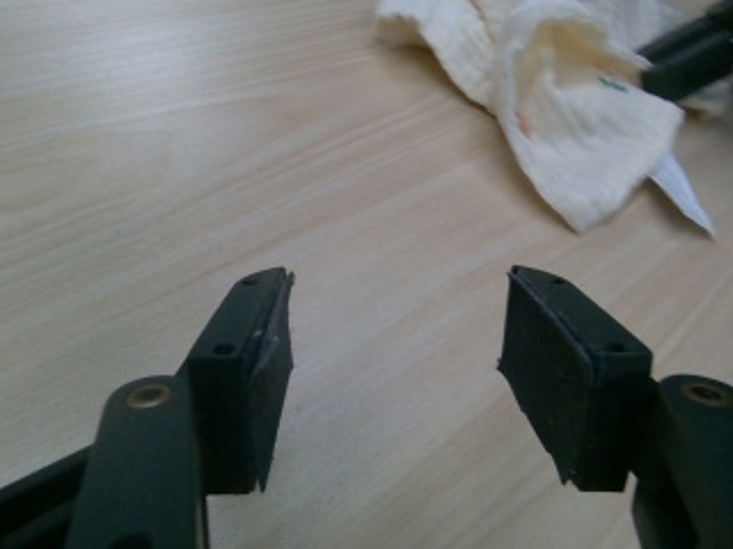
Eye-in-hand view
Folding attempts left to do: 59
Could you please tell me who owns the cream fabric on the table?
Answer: Sorry, I can't tell.
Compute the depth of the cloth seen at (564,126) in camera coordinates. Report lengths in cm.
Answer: Around 24.2 cm
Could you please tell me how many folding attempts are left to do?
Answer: There are 59 folding attempts left to do.
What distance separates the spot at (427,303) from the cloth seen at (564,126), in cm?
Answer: Around 12.9 cm
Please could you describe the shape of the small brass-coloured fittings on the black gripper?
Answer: They are round.
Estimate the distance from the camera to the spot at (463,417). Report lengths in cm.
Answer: Around 15.4 cm
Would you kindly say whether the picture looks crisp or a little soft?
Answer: The picture looks a little soft and slightly blurry.
